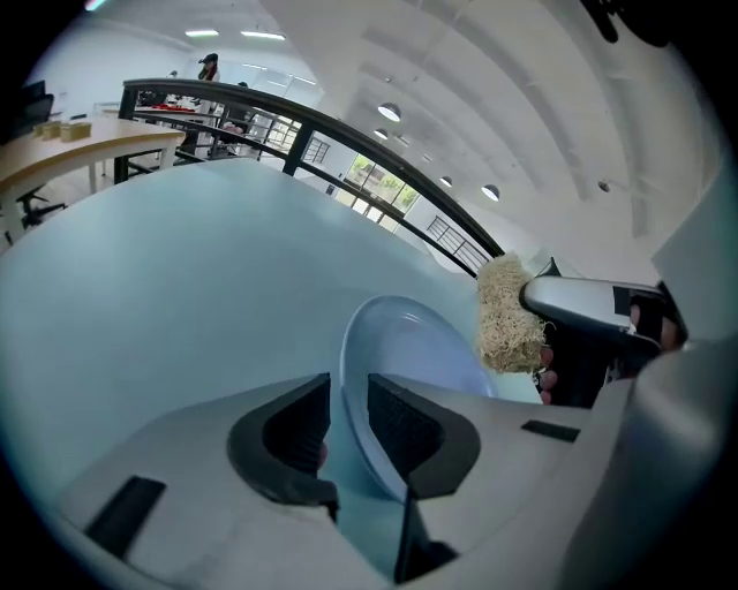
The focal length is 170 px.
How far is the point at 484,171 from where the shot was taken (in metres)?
4.042

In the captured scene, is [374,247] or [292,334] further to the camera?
[374,247]

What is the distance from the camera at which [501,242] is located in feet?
12.765

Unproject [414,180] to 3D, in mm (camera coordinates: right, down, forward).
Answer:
(218, -479, 694)

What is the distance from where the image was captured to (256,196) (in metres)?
0.290

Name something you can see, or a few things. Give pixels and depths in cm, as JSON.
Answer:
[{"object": "pale blue plate", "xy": [421, 347], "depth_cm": 21.8}]

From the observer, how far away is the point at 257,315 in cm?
13.9

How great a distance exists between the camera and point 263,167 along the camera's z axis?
443 millimetres

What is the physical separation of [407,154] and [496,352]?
715.6cm

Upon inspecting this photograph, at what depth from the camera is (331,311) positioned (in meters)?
0.193

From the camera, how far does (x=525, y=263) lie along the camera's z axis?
0.109m

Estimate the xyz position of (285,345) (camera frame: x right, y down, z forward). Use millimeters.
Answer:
(-69, 51, 136)

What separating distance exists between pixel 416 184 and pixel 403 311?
0.717 meters

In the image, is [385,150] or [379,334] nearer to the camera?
[379,334]

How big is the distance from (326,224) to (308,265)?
0.175 metres

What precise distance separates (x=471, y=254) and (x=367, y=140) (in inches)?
194.02

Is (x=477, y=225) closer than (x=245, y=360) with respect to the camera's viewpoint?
No

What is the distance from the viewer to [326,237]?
0.317 meters
